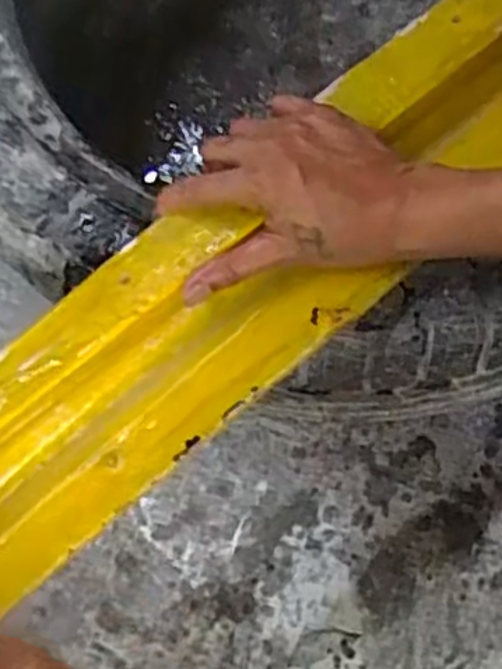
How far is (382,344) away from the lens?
51.4 centimetres

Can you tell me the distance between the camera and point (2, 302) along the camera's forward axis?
0.812m

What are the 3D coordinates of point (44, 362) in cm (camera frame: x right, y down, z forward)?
(-11.4, 1.5, 49.9)

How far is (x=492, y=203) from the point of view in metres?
0.426

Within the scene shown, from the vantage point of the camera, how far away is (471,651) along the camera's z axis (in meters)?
0.689

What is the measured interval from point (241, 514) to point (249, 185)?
1.185 ft

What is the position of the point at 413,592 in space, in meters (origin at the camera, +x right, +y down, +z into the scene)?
(0.136, 0.215, 0.703)

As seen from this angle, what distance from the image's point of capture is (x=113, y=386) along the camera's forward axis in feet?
1.654

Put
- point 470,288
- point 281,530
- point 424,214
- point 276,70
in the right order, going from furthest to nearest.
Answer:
point 276,70 → point 281,530 → point 470,288 → point 424,214

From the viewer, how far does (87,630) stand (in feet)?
2.398

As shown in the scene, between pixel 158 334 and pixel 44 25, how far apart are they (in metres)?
0.577

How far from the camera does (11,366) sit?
502 mm

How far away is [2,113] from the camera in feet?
1.891

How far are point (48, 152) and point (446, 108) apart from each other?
25.8 centimetres

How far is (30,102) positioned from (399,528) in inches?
17.25

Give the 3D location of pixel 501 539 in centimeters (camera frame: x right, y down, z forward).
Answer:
(21.2, 17.4, 70.5)

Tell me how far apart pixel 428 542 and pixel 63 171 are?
0.416 meters

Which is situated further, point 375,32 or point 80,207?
point 375,32

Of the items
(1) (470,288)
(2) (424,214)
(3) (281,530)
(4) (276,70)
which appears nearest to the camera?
(2) (424,214)

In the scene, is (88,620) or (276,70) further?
(276,70)

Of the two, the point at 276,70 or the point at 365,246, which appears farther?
the point at 276,70

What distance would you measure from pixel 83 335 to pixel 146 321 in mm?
36

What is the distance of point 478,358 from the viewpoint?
529 millimetres
